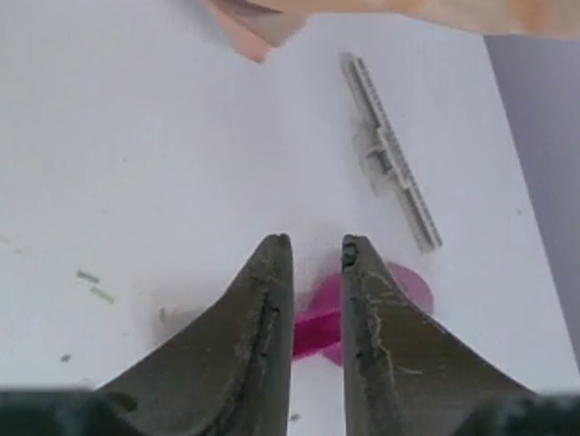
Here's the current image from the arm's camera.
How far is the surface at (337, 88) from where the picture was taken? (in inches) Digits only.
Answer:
21.3
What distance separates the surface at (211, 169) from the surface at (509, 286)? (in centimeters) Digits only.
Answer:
31.6
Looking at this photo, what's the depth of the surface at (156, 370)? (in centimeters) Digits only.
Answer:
8.8
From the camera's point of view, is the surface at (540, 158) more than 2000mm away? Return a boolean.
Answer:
False
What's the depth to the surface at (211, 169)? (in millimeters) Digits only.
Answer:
432
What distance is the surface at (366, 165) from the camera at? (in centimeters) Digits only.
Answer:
54.2
